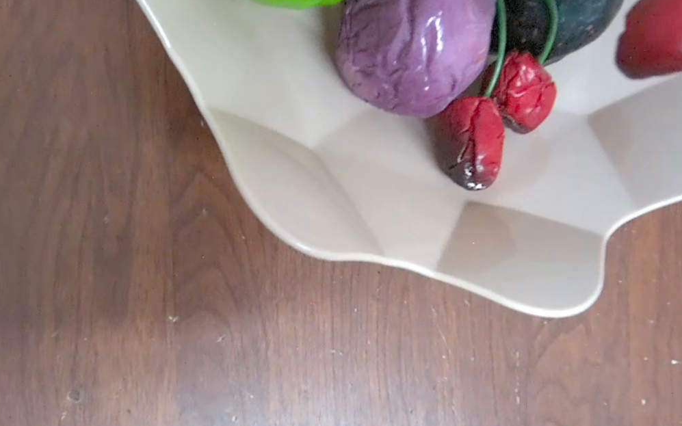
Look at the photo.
In this image, the depth of the surface at [680, 223] is roughly 10.4 inches.
The surface at [80, 171] and the surface at [26, 363] sit about 2.7 inches from each other.
Going straight from the surface at [577, 203] to the surface at [515, 363] covers 3.2 inches.
In camera coordinates, the surface at [609, 46] has a depth of 7.9 inches.
In the depth comparison of the surface at [26, 363] and the surface at [165, 21], the closer one is the surface at [165, 21].
The distance between the camera and the surface at [577, 203] comes out to 7.4 inches.
In this image, the depth of the surface at [515, 363] is roughly 8.9 inches.
Measured point to point, the surface at [165, 21] and the surface at [609, 46] are 6.8 inches apart.
